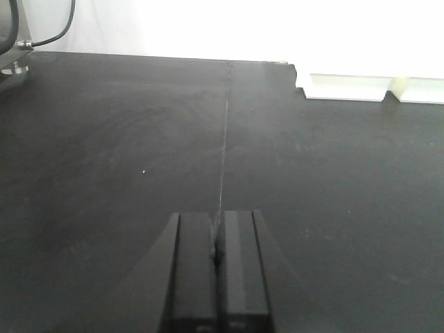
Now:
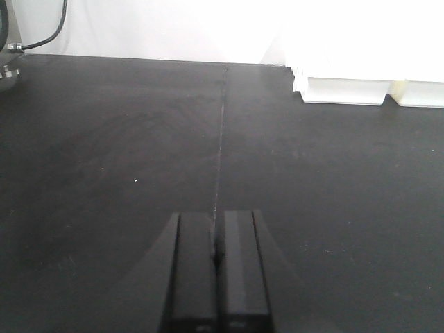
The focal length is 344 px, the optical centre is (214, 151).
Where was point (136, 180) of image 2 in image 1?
[143, 171]
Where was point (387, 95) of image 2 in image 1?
[388, 91]
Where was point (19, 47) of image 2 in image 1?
[28, 44]
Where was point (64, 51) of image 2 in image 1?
[72, 49]
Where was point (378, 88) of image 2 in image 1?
[379, 84]
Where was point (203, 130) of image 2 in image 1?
[208, 124]
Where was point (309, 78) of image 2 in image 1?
[311, 75]
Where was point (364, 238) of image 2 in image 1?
[363, 226]
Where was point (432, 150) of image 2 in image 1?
[431, 144]
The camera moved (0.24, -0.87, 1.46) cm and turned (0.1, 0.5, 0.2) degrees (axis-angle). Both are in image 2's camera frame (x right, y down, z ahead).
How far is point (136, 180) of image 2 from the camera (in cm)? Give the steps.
Match in image 1: (143, 171)
Lens distortion: small
Without the rotation = (143, 171) rotated by (-0.1, -0.5, -0.2) degrees = (140, 172)
Parallax in y = 172 − 180 = -8 px, too small to triangulate
Depth by eye ≈ 39.4 cm
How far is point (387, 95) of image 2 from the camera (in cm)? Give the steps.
Match in image 1: (388, 91)
Lens distortion: small
Without the rotation = (388, 91) rotated by (-0.1, -0.5, -0.2) degrees = (384, 91)
Parallax in y = 91 − 95 = -4 px, too small to triangulate
Depth by eye ≈ 61.3 cm
